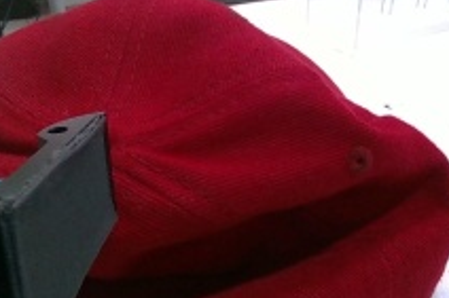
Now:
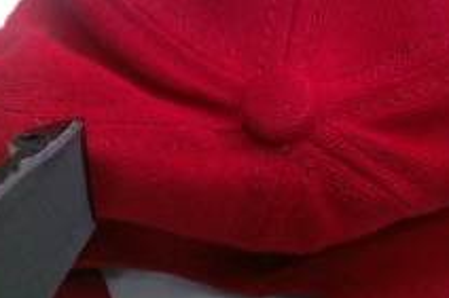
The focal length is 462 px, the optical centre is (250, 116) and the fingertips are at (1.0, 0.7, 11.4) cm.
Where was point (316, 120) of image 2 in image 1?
[114, 149]
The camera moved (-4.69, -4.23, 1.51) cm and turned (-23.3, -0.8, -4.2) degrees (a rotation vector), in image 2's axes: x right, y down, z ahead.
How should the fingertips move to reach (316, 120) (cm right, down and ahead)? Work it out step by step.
Same point in image 1: (114, 149)
Lens distortion: small
Corrected for the turn = (114, 149) rotated by (23.3, 0.8, 4.2) degrees = (118, -55)
Shift in x = 118 - 316 = -198 px
Pixels from centre = 118 - 250 = -132 px
Depth = (focal length * move right - pixels from centre * move ahead) / shift = (462 * (-4.69) - (-132) * 1.51) / (-198) = (-2166.78 - (-199.32)) / (-198) = -1967.46 / (-198) = 9.9 cm
Right of the camera = (x - centre x) * depth / focal length = (316 - 250) * 9.9 / 462 = 1.4 cm
Down from the camera = (y - centre y) * depth / focal length = (120 - 116) * 9.9 / 462 = 0.1 cm
Offset = (right, down, depth) - fingertips = (1.4, 0.1, 9.9) - (1.0, 0.7, 11.4) = (0.4, -0.6, -1.5) cm
Would the fingertips close on that exact spot? maybe
